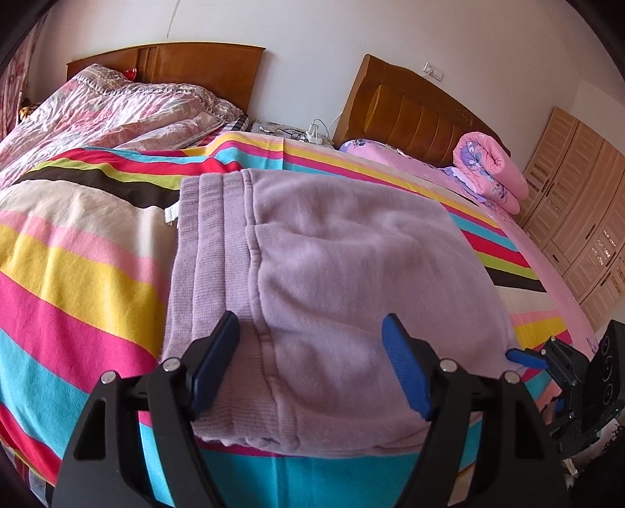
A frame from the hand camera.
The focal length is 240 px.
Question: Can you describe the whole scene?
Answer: A folded pale purple garment with ribbed trim rests on a brightly striped cloth, with black and blue gripper parts at the bottom and right of the view. Behind it are two wooden headboards, patterned pink bedding and a rolled pink quilt. A pale wall and a wooden wardrobe fill the background.

Question: For this image, is the camera closer to the point at [332, 281] or not, when compared with pixel [403, 116]?
Answer: Yep

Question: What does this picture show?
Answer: A folded light purple garment lies on a colorful striped cloth in a bedroom, with black gripper arms with blue pads reaching in around it.

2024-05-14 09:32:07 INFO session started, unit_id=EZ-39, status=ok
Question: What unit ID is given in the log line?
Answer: The unit ID is EZ-39.

Question: Distance from camera: which is greater, pixel [234, 86] or pixel [490, 108]?
Answer: Pixel [490, 108]

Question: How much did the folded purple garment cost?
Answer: The photo doesn't show what it cost, so I can't tell.

